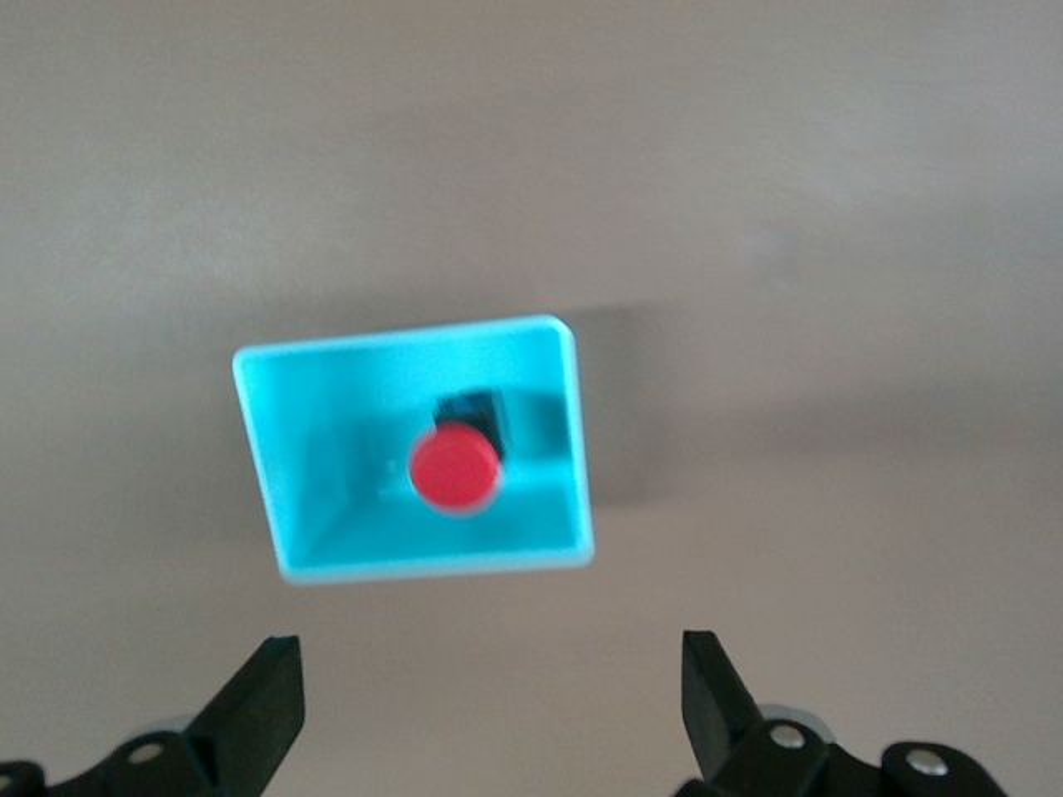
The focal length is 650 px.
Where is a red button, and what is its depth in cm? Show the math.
Position in the image: (455, 469)
Opposite edges: (409, 468), (499, 468)
Size in the image = 499 - 409 = 90 px
Real size ≈ 3.9 cm
Depth = focal length × real size / size in the image = 650 × 3.9 / 90 = 28.2 cm
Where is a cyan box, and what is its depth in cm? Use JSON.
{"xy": [338, 410], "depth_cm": 34.8}
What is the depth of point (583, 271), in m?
0.32
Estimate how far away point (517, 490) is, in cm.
35.8
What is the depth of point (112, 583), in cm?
38.5
